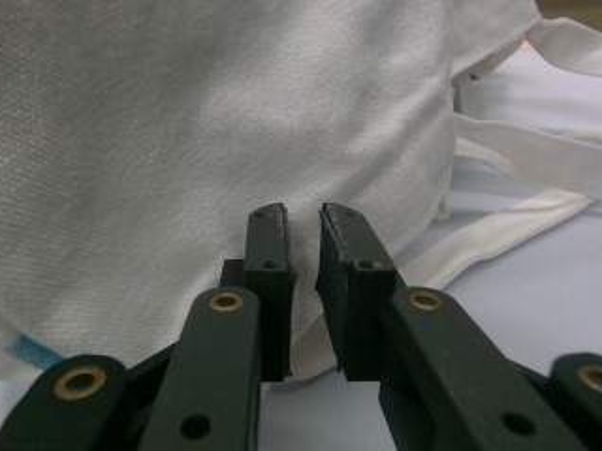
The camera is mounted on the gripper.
Say whether pixel x=467, y=344 is located less than 6 inches from the camera that shot this. -> Yes
depth check: pixel x=326, y=384 vs pixel x=461, y=256, which is farther -> Pixel x=461, y=256
From where the camera stands, is pixel x=454, y=305 or pixel x=516, y=303 closer? -> Pixel x=454, y=305
Measure pixel x=38, y=203 to pixel x=326, y=384, straight line. -> 4.4 inches
